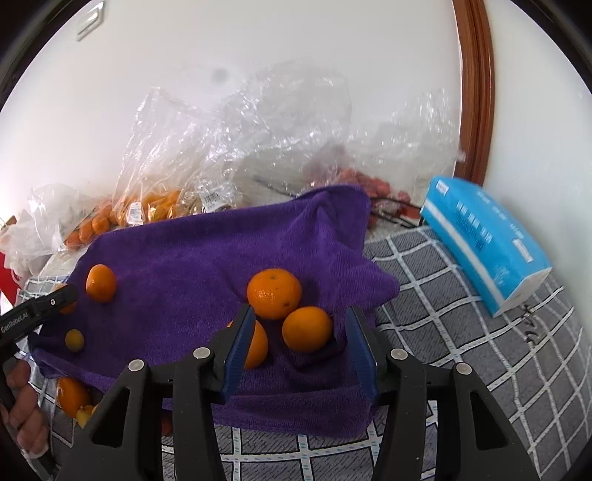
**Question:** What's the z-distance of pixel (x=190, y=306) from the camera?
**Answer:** Pixel (x=190, y=306) sits about 7.3 in away.

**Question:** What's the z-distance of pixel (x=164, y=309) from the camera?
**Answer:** Pixel (x=164, y=309) sits about 7.1 in away.

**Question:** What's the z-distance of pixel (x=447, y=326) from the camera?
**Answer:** Pixel (x=447, y=326) sits about 5.7 in away.

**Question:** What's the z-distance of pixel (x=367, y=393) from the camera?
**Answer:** Pixel (x=367, y=393) sits about 2.7 in away.

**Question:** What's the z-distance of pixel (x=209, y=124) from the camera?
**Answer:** Pixel (x=209, y=124) sits about 11.1 in away.

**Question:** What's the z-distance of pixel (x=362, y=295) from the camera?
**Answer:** Pixel (x=362, y=295) sits about 5.4 in away.

